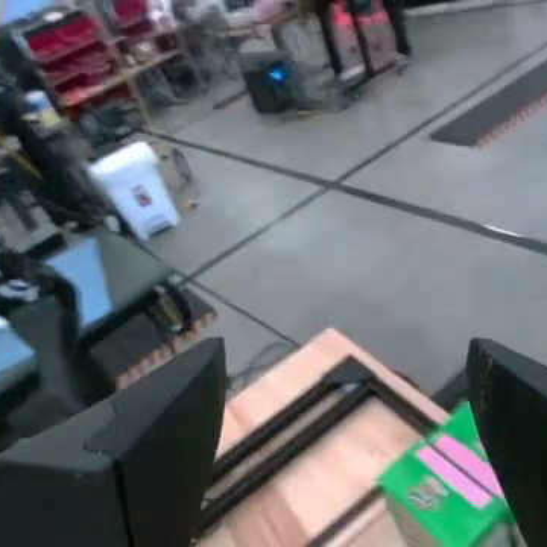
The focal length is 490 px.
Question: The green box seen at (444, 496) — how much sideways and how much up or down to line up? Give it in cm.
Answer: right 7.6; down 17.5

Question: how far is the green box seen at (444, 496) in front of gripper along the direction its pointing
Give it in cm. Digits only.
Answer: 13.8

